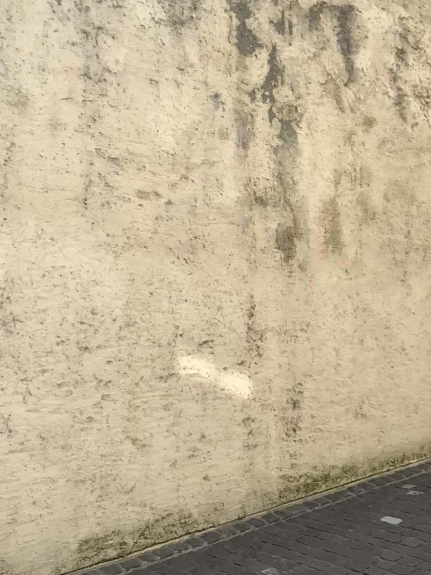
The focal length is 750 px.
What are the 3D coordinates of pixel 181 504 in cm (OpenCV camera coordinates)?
(-19, 119, 411)

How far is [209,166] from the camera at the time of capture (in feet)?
14.6

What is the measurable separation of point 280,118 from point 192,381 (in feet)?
5.94

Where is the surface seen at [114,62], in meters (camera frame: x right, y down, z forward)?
(-0.55, -1.23, 4.12)

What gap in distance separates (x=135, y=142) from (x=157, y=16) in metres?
0.78

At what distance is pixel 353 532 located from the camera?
404 cm

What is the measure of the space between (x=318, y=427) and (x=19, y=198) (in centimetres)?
236

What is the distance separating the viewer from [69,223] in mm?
3869

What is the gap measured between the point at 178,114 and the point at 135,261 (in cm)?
92

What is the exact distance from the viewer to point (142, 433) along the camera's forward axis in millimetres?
4011

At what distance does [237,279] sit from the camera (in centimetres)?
450

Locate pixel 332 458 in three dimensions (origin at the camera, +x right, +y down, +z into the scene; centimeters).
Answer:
(77, 112, 487)

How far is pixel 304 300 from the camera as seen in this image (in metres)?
4.81

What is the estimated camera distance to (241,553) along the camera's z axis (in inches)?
150

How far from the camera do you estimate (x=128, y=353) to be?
4006 mm

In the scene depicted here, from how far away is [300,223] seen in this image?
4843 mm
